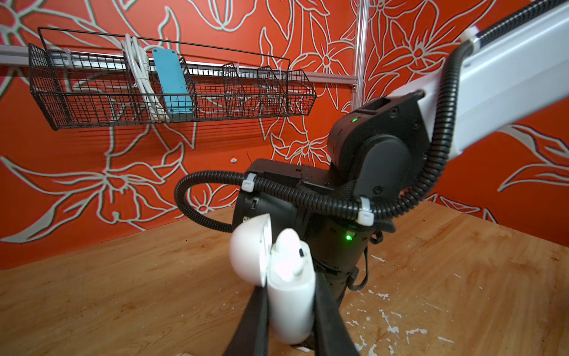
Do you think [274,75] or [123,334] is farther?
[274,75]

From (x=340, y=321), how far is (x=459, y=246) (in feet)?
1.824

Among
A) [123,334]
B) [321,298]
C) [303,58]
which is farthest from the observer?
[303,58]

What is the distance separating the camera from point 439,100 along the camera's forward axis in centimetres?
12.6

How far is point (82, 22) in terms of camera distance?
412mm

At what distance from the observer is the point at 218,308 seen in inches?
12.98

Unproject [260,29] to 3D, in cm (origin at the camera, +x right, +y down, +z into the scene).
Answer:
(-8.9, -40.7, 61.2)

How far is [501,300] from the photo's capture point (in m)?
0.333

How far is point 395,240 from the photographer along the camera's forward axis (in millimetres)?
483

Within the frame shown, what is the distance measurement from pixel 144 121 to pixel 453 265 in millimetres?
685

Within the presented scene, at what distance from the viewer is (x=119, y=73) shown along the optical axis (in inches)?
18.02

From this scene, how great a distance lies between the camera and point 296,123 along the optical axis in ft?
2.560

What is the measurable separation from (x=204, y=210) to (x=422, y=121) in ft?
2.149

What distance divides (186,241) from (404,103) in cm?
53.1

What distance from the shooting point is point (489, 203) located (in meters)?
0.606

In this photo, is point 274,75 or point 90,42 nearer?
point 90,42

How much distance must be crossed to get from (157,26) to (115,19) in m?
0.079

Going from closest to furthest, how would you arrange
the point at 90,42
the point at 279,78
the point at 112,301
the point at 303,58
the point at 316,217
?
1. the point at 316,217
2. the point at 112,301
3. the point at 90,42
4. the point at 279,78
5. the point at 303,58

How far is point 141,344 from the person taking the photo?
283mm

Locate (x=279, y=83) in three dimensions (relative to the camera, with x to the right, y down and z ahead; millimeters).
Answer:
(-32, -273, 667)

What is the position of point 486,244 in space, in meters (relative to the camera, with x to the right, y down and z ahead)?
(0.458, 0.159, 0.464)

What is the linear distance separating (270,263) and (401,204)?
0.096 meters
